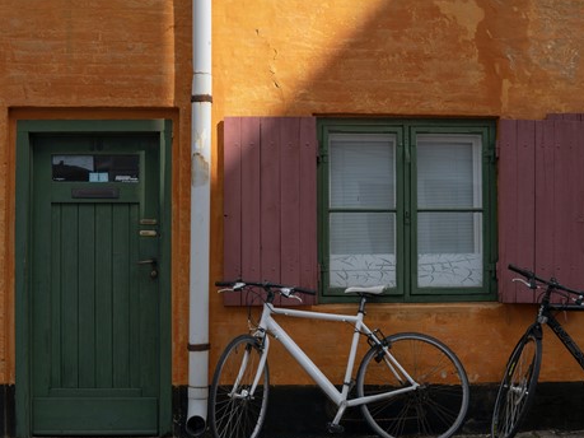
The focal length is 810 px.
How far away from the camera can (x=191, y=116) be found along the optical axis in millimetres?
5721

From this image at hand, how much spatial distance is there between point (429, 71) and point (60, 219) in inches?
114

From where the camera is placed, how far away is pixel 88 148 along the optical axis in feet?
19.4

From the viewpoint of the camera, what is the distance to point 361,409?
5.56 metres

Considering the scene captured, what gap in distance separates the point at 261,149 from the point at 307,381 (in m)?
1.69

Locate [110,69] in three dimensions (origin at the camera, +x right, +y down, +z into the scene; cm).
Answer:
(-129, -106, 574)

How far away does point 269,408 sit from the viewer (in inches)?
228

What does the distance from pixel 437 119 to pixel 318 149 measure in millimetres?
913

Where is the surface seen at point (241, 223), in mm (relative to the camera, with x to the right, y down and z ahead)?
(-361, 32, 5746)

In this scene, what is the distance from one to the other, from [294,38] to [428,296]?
6.93ft

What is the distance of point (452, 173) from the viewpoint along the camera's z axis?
6147 mm

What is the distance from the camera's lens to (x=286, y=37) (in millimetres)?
5886

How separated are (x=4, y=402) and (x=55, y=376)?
1.29 ft

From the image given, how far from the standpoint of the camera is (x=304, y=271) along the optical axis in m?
5.78

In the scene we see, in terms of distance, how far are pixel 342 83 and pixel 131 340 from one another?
2.42m

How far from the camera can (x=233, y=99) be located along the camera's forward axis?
19.2ft

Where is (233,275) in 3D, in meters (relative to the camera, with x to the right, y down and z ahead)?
(-0.41, 0.40, 5.74)

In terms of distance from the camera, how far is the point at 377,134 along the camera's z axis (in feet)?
19.8
